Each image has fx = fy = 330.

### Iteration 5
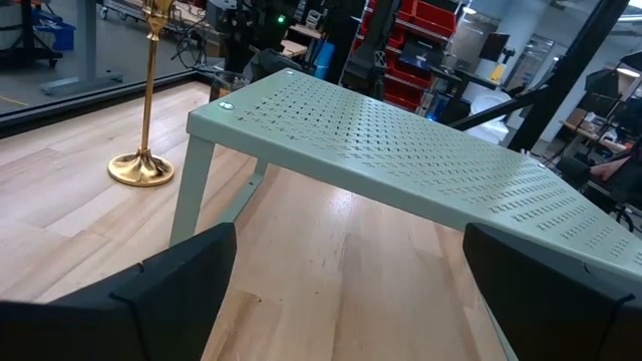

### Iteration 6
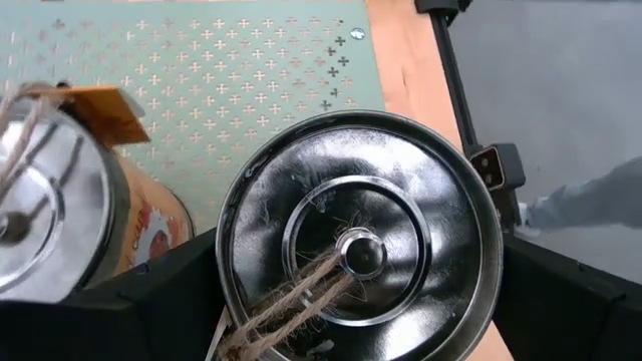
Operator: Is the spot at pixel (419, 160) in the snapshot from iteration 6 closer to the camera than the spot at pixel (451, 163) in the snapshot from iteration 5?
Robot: Yep
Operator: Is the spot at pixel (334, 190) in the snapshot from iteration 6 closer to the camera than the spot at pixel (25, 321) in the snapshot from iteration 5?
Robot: Nope
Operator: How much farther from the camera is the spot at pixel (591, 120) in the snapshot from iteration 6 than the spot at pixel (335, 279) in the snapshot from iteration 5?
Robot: 1044 mm
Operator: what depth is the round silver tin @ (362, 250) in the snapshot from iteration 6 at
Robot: 87 mm
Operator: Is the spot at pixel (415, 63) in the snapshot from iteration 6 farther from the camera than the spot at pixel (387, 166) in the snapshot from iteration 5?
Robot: Yep
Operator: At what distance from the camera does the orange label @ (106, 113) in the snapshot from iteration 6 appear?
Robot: 124 mm
